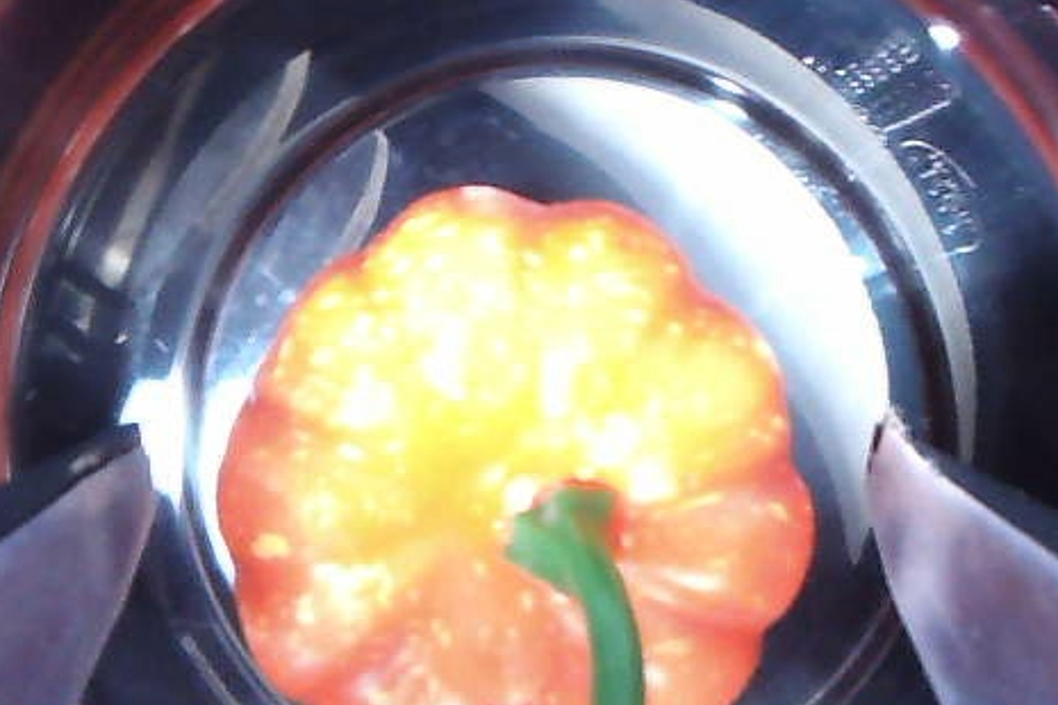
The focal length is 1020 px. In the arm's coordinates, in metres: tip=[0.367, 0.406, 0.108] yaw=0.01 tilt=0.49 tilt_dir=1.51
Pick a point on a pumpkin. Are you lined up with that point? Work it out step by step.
Pumpkin: pixel (519, 583)
Where the gripper would land: (513, 449)
Gap right in the image ≈ 0.000 m
Gap up in the image ≈ -0.013 m
Image right, in the arm's axes = (cos(yaw), sin(yaw)) = (cos(0.01), sin(0.01)) = (1.000, 0.010)
Image up, in the arm's axes = (-sin(yaw), cos(yaw)) = (-0.010, 1.000)
Move = gap right × image right + gap up × image up = 0.000 × (1.000, 0.010) + (-0.013) × (-0.010, 1.000) = (0.000, -0.013) m
New position = tip + move = (0.367, 0.406) + (0.000, -0.013) = (0.367, 0.393) m
Distance to move = √(0.000² + (-0.013)²) = 0.013 m
Lined up (within 0.02 m)? 0.013 < 0.02, so yes
